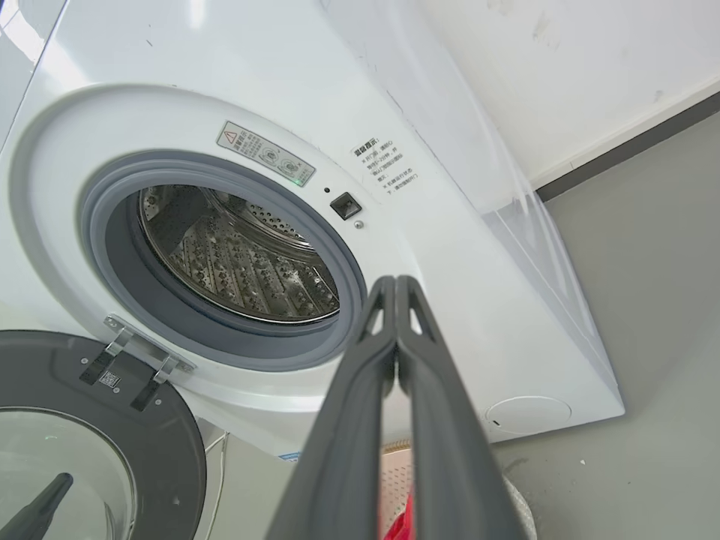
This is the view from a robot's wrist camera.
measured depth of the surface at 217,330 - 58.9 centimeters
estimated 3D distance, the surface at 385,25 to the surface at 229,118 - 17.3 centimeters
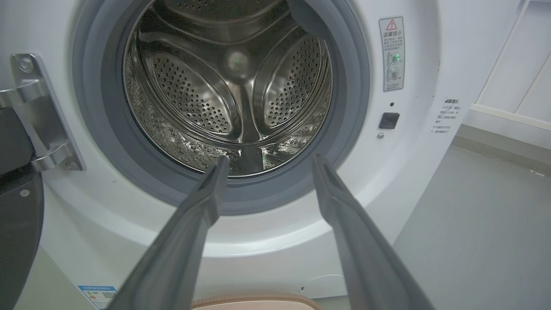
measured depth of the surface at 362,86 - 25.0 centimeters
estimated 3D distance, the surface at 78,137 to the surface at 456,221 - 108.2 centimeters
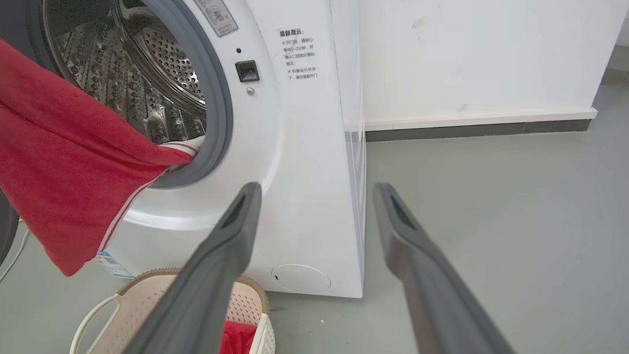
measured depth of the surface at 313,293 - 57.5 centimeters
estimated 3D distance, the surface at 26,287 to the surface at 434,289 - 112.2 centimeters
